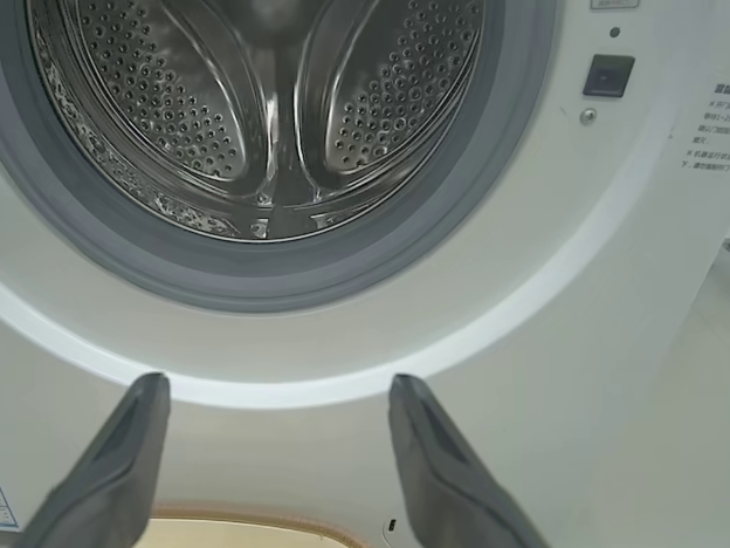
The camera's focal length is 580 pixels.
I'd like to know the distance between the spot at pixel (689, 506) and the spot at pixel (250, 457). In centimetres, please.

53.8

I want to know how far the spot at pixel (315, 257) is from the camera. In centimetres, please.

39.5

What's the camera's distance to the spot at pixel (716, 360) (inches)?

37.8

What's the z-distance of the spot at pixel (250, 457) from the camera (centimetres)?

45.7

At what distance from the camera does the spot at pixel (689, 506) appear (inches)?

27.5

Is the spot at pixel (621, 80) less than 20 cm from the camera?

No

